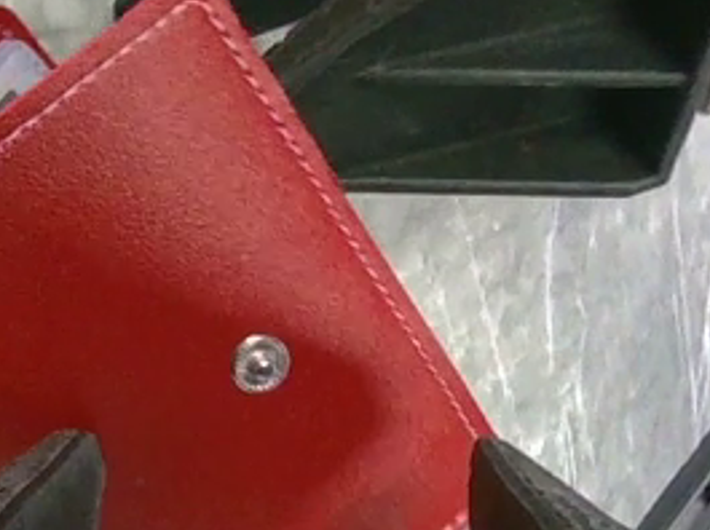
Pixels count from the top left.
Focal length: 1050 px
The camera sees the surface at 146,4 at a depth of 137 millimeters.
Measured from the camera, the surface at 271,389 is 152 millimeters away.
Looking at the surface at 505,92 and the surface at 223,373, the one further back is the surface at 505,92.
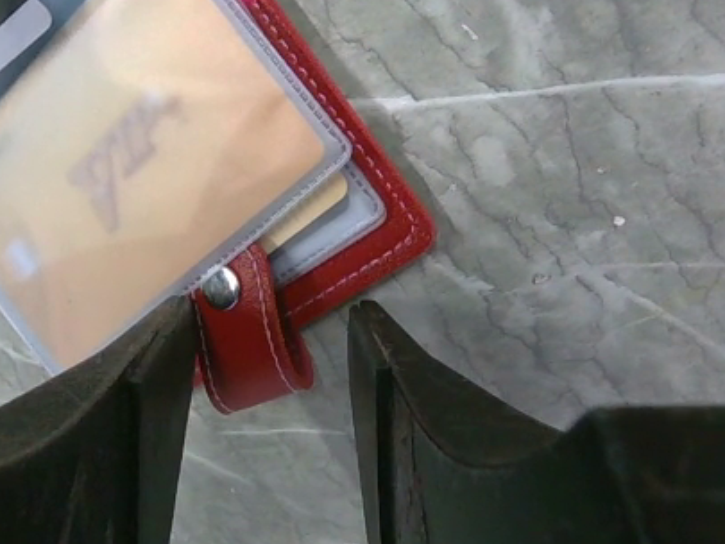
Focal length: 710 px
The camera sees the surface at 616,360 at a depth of 145 millimeters.
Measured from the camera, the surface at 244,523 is 184 millimeters away.
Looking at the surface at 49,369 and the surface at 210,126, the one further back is the surface at 49,369.
